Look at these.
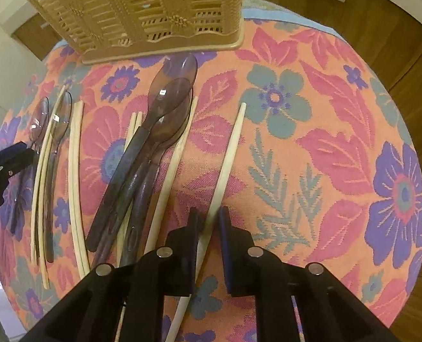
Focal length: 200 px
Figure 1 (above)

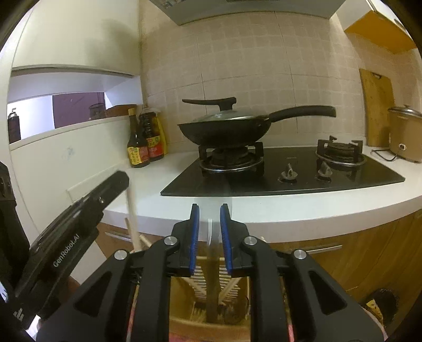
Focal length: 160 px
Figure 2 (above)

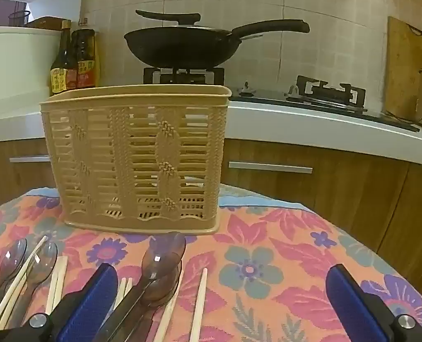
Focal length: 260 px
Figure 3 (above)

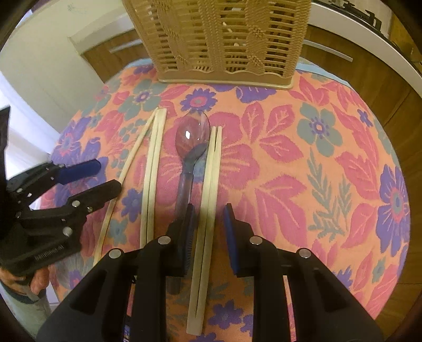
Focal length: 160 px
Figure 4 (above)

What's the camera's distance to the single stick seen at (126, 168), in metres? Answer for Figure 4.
From the look of it, the single stick seen at (126, 168) is 0.155 m from the camera.

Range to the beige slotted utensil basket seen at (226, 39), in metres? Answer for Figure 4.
The picture puts the beige slotted utensil basket seen at (226, 39) at a depth of 0.122 m.

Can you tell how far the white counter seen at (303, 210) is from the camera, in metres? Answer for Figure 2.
The estimated depth of the white counter seen at (303, 210) from the camera is 0.247 m.

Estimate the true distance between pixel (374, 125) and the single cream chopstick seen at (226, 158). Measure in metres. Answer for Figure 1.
The distance from pixel (374, 125) to the single cream chopstick seen at (226, 158) is 0.141 m.

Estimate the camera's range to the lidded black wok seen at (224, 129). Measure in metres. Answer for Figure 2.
The distance from the camera to the lidded black wok seen at (224, 129) is 0.406 m.

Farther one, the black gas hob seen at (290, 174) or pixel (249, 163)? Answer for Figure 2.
Seen from the camera, of the black gas hob seen at (290, 174) and pixel (249, 163) the further one is pixel (249, 163).

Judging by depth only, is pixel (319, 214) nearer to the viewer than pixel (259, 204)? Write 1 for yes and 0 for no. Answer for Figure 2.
1

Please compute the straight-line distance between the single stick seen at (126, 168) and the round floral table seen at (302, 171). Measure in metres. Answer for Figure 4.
The direct distance between the single stick seen at (126, 168) and the round floral table seen at (302, 171) works out to 0.174 m.

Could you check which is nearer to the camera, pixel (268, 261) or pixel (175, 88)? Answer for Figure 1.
Measured from the camera, the closer of pixel (268, 261) and pixel (175, 88) is pixel (268, 261).

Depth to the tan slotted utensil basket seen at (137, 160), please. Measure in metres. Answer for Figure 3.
The distance from the camera to the tan slotted utensil basket seen at (137, 160) is 0.228 m.

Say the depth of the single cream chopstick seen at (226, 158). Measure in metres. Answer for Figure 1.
Along the camera's viewing axis, the single cream chopstick seen at (226, 158) is 0.135 m out.

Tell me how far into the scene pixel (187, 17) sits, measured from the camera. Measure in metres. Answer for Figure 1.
The camera sees pixel (187, 17) at a depth of 0.121 m.

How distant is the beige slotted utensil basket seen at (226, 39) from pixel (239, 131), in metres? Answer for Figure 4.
Going straight from pixel (239, 131) to the beige slotted utensil basket seen at (226, 39) covers 0.099 m.

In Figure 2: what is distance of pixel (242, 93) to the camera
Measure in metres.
The picture puts pixel (242, 93) at a depth of 0.716 m.

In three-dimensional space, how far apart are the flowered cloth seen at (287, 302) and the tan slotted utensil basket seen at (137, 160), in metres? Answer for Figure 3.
A string stretched from the flowered cloth seen at (287, 302) to the tan slotted utensil basket seen at (137, 160) would measure 0.181 m.

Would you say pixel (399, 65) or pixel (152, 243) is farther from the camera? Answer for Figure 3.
Between pixel (399, 65) and pixel (152, 243), the more distant from the lens is pixel (399, 65).

